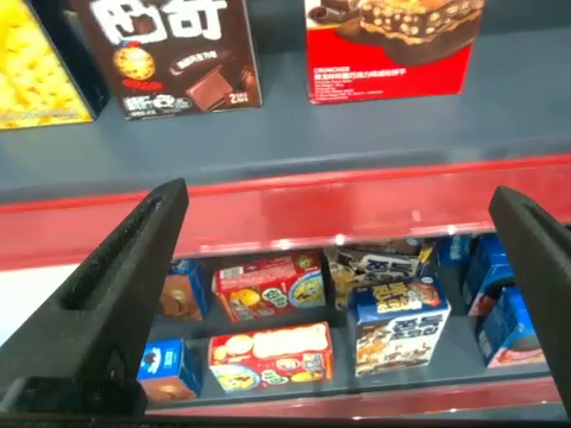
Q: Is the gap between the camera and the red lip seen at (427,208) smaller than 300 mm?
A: yes
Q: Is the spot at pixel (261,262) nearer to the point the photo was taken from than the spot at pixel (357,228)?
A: no
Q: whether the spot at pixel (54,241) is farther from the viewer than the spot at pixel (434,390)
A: no
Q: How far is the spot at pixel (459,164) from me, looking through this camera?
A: 213 mm
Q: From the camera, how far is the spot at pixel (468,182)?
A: 215 mm
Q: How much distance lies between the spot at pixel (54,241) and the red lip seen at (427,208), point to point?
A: 218 mm
